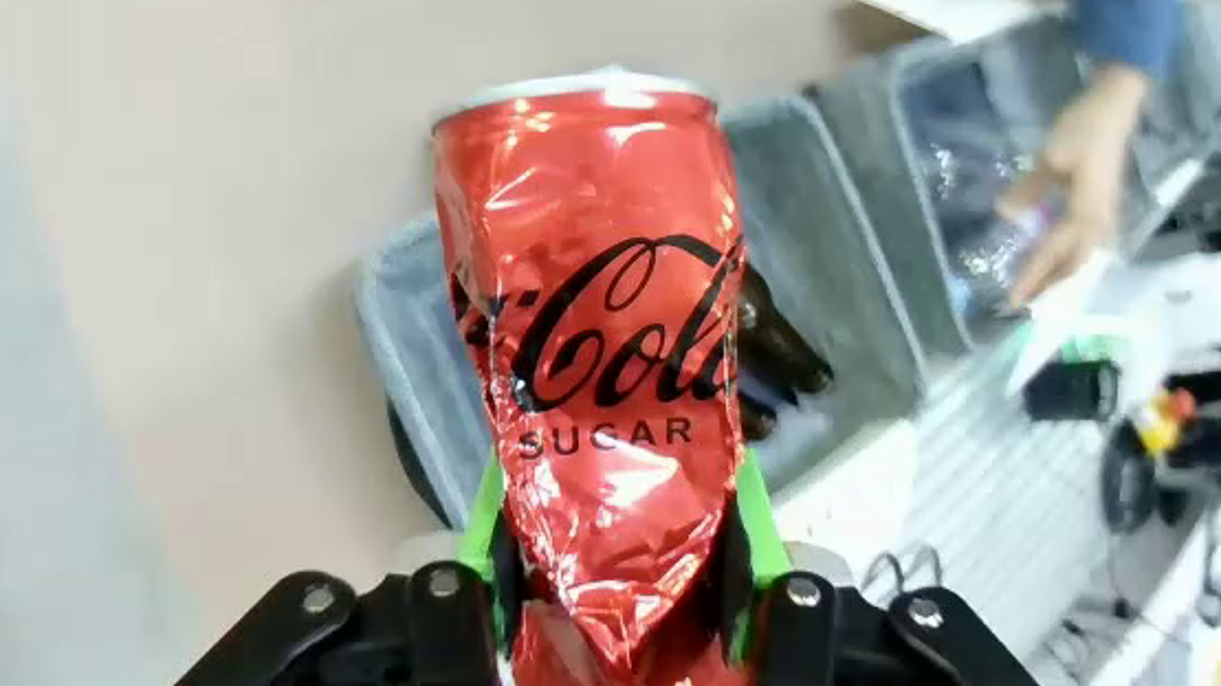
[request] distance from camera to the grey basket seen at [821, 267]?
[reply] 503 mm.
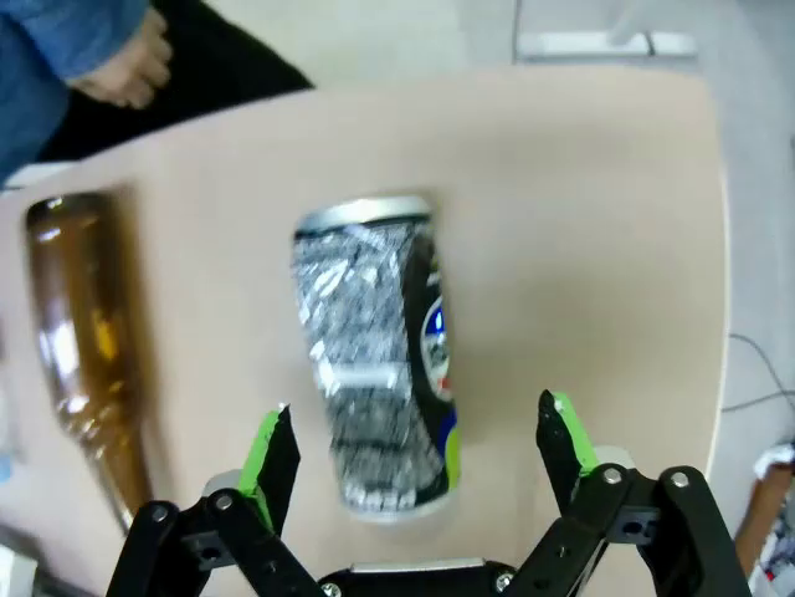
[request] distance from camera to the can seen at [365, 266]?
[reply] 147 mm.
